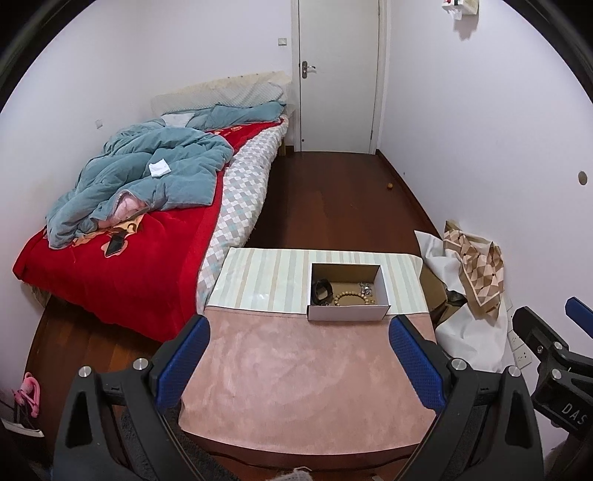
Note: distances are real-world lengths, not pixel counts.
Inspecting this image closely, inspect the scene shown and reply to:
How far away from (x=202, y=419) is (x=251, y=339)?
0.22m

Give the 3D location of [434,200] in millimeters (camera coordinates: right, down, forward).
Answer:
(920, -342, 1314)

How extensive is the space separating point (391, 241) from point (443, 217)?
1.279ft

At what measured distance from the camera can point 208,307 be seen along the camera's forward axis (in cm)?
53.3

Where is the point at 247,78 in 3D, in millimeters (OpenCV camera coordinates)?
(-492, -1687, 1701)

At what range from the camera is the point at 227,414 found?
1.149ft

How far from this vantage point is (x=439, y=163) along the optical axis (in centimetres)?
117.7

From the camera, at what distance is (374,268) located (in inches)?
21.57

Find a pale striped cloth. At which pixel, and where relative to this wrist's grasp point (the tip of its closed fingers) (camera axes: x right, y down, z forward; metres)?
(267,281), offset (-0.081, 0.046, 0.462)

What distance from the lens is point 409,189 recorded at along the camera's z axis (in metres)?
1.68

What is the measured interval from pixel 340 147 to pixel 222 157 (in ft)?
5.96

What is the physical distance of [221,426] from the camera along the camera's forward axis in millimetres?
330

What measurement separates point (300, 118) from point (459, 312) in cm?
225.2

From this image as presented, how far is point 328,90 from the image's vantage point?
6.167ft

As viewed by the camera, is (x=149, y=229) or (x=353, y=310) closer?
(x=353, y=310)

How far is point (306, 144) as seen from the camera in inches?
92.47

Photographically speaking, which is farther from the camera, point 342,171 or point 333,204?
point 342,171

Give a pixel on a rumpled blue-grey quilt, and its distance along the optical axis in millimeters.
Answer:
(148, 178), 773 millimeters

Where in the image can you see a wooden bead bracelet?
(354, 298)

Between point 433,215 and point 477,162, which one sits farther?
point 433,215
